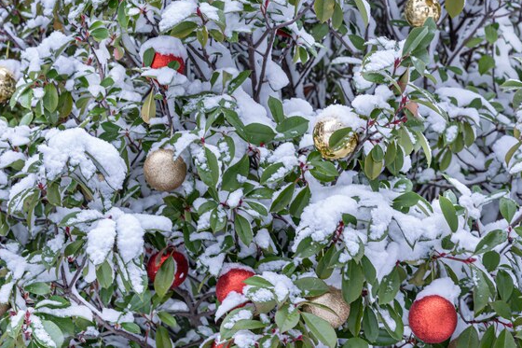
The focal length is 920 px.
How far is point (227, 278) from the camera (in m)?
1.40
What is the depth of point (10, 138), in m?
1.54
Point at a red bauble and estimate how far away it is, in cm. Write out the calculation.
Position in the image: (432, 319)
Edge pixels: (413, 303), (451, 334)
Size in pixels = sqrt((451 - 413)^2 + (334 - 303)^2) = 49 px
True size: about 7.0 cm
Distance from the camera = focal length * true size / size in pixels = 920 * 7.0 / 49 = 131.4 cm
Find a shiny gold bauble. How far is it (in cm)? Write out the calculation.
Position in the image: (326, 133)
Edge pixels: (315, 123), (350, 154)
Size in pixels = sqrt((350 - 315)^2 + (154 - 123)^2) = 47 px
True size: about 6.6 cm
Distance from the camera = focal length * true size / size in pixels = 920 * 6.6 / 47 = 129.2 cm
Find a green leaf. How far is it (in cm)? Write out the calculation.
Position in the image: (480, 290)
Edge pixels: (478, 269), (480, 312)
Size in pixels = sqrt((480 - 478)^2 + (312 - 269)^2) = 43 px
True size: about 5.9 cm
Distance from the camera = focal length * true size / size in pixels = 920 * 5.9 / 43 = 126.2 cm
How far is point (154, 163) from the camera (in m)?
1.40
